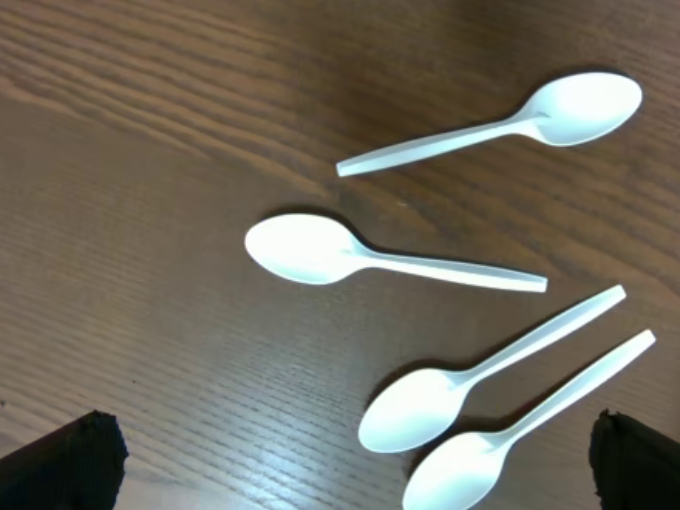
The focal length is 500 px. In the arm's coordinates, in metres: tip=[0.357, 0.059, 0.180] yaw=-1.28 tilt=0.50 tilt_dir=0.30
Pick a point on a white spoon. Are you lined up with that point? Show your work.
White spoon: pixel (456, 476)
Spot straight below the gripper: (351, 336)
Offset right in the picture ≈ 0.058 m
Offset up in the picture ≈ -0.077 m
Picture right, in the arm's axes = (cos(yaw), sin(yaw)) = (cos(-1.28), sin(-1.28)) = (0.287, -0.958)
Picture up, in the arm's axes = (-sin(yaw), cos(yaw)) = (0.958, 0.287)
Move = offset right × picture right + offset up × picture up = 0.058 × (0.287, -0.958) + (-0.077) × (0.958, 0.287) = (-0.057, -0.078) m
Target = tip + move = (0.357, 0.059) + (-0.057, -0.078) = (0.300, -0.019) m
Length of the move = √((-0.057)² + (-0.078)²) = 0.097 m
Lined up (within 0.02 m)? 0.097 ≥ 0.02, so no
